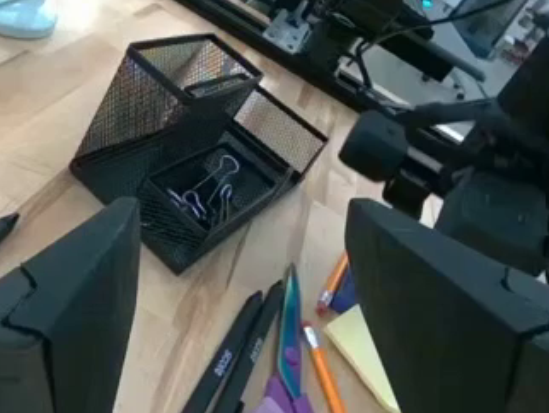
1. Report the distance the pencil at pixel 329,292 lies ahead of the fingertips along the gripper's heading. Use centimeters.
~22.4 centimeters
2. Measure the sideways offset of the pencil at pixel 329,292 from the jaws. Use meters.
0.082 meters right
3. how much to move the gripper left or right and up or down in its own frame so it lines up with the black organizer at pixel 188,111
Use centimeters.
1.6 centimeters left, 5.4 centimeters down
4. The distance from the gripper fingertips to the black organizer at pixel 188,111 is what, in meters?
~0.235 meters
